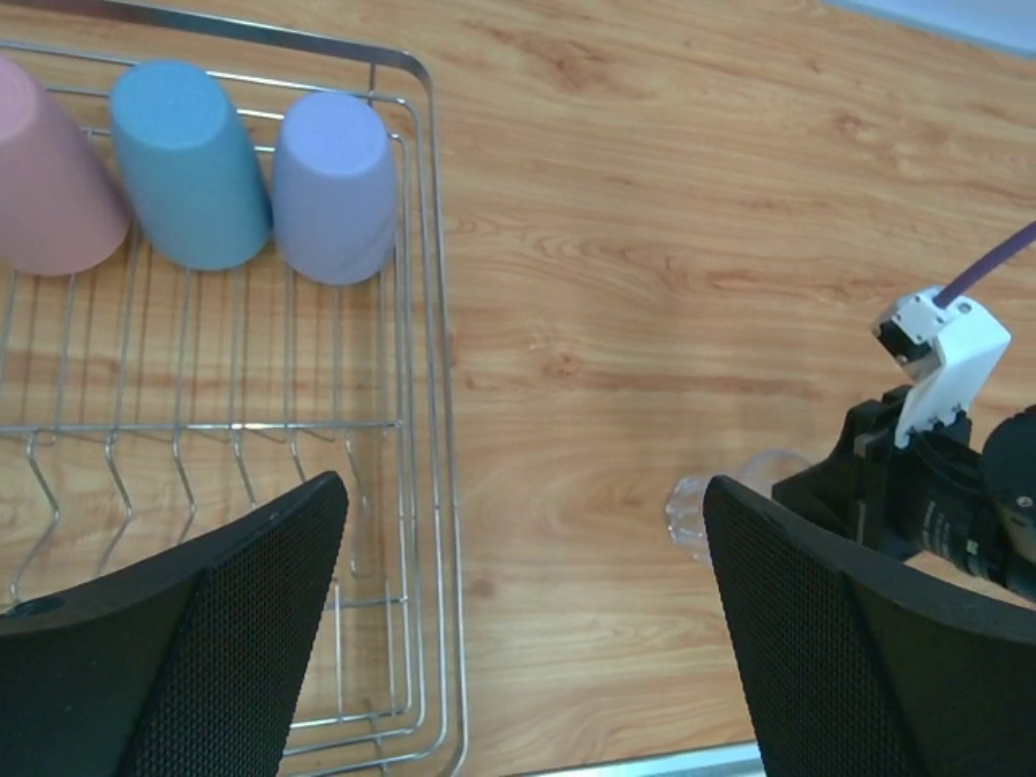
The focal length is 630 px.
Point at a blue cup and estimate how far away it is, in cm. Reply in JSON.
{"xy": [185, 154], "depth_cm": 30.1}
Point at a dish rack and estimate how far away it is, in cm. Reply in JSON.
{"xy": [170, 395], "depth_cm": 39.3}
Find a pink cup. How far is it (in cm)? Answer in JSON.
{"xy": [62, 211], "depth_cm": 32.3}
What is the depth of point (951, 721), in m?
0.06
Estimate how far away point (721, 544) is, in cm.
13.4
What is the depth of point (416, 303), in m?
0.46
